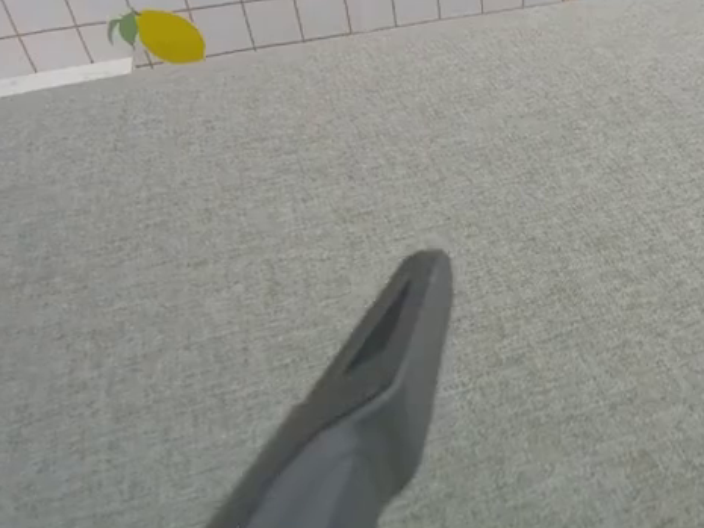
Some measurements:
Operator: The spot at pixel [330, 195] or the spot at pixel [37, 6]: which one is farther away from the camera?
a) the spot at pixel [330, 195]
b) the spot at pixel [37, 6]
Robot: b) the spot at pixel [37, 6]
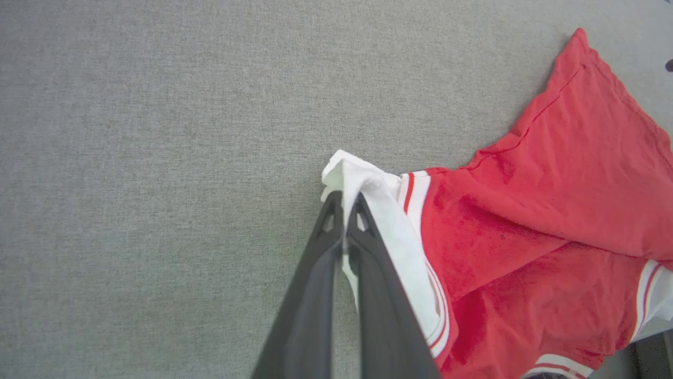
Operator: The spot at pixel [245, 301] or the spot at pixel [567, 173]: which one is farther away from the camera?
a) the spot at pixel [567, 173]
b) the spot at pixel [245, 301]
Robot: a) the spot at pixel [567, 173]
